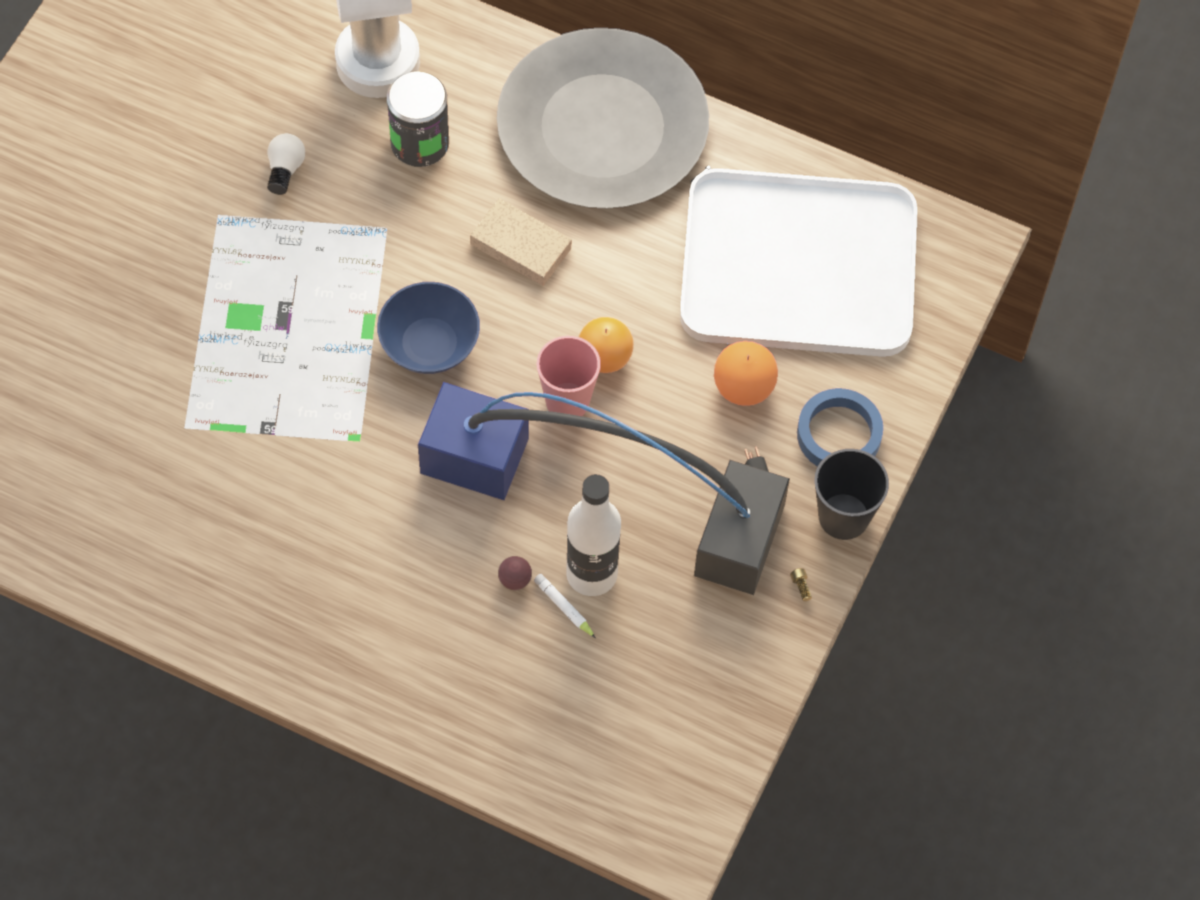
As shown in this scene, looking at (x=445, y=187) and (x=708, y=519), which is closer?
(x=708, y=519)

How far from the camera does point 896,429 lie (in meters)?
3.43

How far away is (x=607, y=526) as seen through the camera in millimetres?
3183

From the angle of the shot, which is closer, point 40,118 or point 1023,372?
point 40,118

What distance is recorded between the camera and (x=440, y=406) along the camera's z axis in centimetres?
333.6

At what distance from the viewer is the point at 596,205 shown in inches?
138.93

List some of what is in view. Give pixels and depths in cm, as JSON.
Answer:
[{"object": "ball", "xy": [515, 573], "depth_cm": 329.0}, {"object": "bulb", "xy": [284, 161], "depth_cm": 353.2}]

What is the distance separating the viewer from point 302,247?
352.1 cm

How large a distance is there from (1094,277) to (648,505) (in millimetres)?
1314

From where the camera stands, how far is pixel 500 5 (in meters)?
4.18

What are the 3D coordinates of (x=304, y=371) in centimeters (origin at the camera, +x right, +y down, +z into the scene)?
(-35.6, -9.5, 344.4)

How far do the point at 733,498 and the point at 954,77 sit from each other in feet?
2.77

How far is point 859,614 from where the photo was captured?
4.17 metres

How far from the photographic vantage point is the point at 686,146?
3.58 metres

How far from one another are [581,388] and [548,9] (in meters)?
0.98

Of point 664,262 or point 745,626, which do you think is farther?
point 664,262

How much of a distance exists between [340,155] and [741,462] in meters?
0.65

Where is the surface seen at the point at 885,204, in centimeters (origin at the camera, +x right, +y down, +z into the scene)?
(35.6, -30.6, 356.4)
